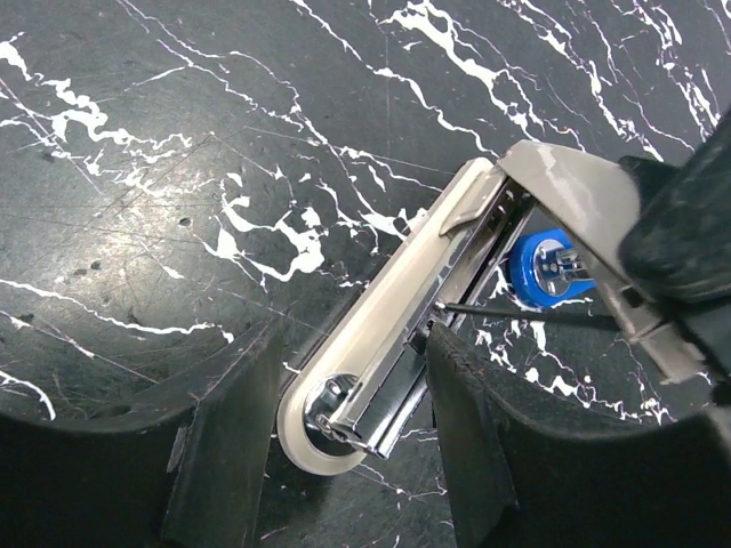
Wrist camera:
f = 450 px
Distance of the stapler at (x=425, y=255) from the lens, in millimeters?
166 mm.
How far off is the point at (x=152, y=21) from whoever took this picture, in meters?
0.149 m.
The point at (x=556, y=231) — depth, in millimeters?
225 mm.
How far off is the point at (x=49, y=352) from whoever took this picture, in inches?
4.9 in.
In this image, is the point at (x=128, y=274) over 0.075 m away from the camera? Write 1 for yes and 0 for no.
1
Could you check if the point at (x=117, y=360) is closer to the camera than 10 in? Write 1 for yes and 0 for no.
1
